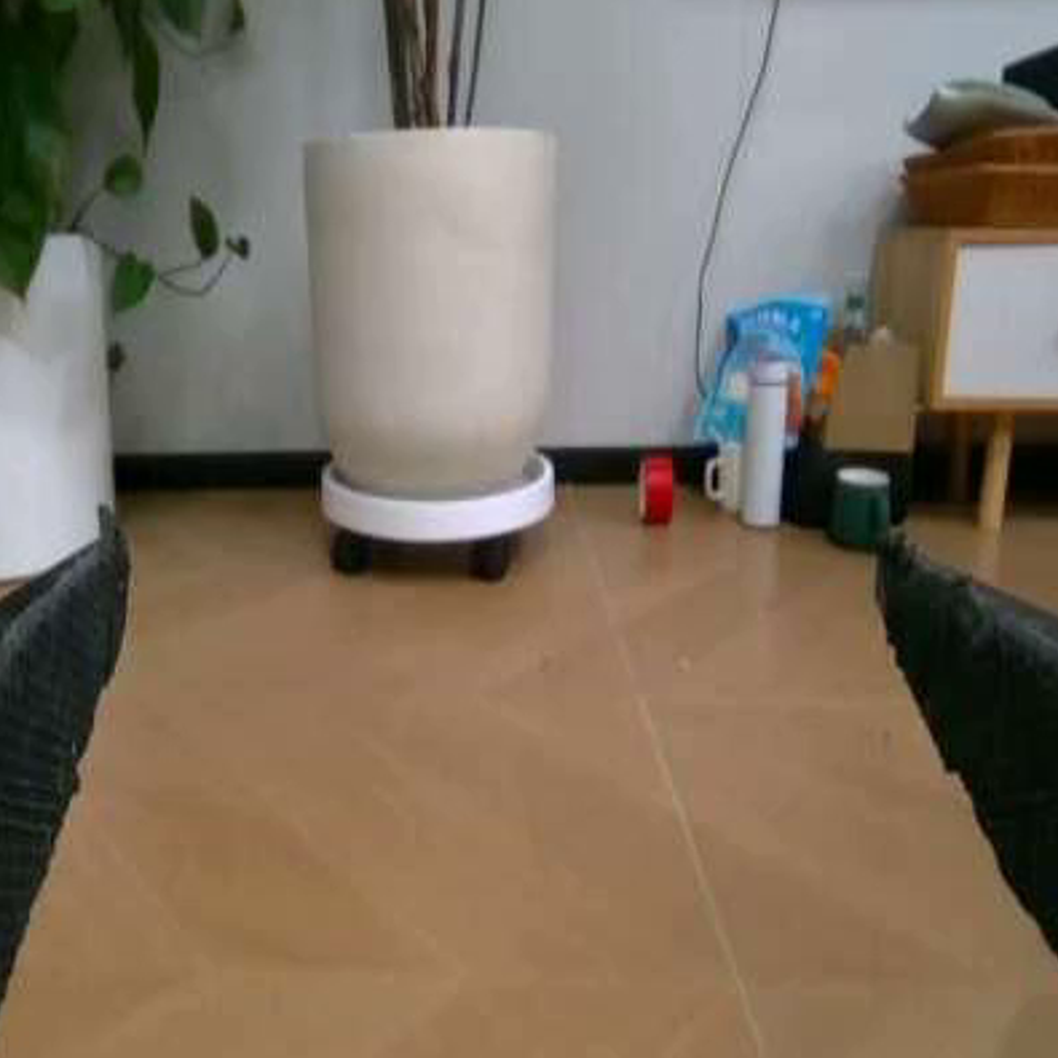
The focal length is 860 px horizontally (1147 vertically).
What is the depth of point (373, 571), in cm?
142.5
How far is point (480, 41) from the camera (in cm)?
169.6
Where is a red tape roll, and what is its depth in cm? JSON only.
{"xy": [657, 470], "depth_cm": 158.9}
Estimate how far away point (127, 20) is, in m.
1.462
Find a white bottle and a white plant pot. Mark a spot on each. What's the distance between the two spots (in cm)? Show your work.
White bottle: pixel (770, 381), depth ≈ 150.8 cm
White plant pot: pixel (429, 220), depth ≈ 123.5 cm
Difference in the image plane ≈ 61.9 cm
Depth difference = 150.8 - 123.5 = 27.3 cm
Total distance = √(difference in the image plane² + depth difference²) = √(61.9² + 27.3²) = 67.7 cm
